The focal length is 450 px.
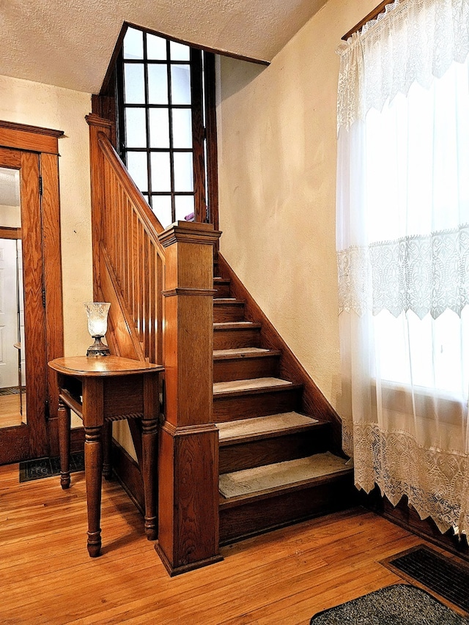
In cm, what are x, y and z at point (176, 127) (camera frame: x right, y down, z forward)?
(-52, -164, 395)

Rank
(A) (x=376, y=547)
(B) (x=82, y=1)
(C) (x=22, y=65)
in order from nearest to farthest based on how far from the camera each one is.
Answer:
(A) (x=376, y=547) < (B) (x=82, y=1) < (C) (x=22, y=65)

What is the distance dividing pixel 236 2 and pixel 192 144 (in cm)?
166

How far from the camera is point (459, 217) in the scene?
165 centimetres

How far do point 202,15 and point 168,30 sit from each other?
249mm

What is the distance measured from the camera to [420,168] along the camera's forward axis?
71.9 inches

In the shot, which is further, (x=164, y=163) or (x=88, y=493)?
(x=164, y=163)

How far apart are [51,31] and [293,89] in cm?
146

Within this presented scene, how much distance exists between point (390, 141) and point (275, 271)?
1274 millimetres

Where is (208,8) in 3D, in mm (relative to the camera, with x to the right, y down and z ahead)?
(-141, -1646, 2410)

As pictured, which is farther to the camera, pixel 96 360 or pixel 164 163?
pixel 164 163

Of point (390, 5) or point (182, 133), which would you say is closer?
point (390, 5)

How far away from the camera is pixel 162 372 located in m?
2.01

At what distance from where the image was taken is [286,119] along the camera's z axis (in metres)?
2.91

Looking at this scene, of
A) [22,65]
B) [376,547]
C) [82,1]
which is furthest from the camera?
[22,65]

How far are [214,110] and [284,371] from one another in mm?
2467

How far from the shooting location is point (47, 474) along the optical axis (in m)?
2.81

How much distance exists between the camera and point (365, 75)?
6.85 ft

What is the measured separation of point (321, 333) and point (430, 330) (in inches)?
34.7

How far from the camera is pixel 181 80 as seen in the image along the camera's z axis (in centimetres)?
395

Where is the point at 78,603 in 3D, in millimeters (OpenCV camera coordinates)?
(-557, 1036, 1586)

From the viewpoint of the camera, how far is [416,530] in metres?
2.04

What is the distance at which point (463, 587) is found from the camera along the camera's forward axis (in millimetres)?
1639
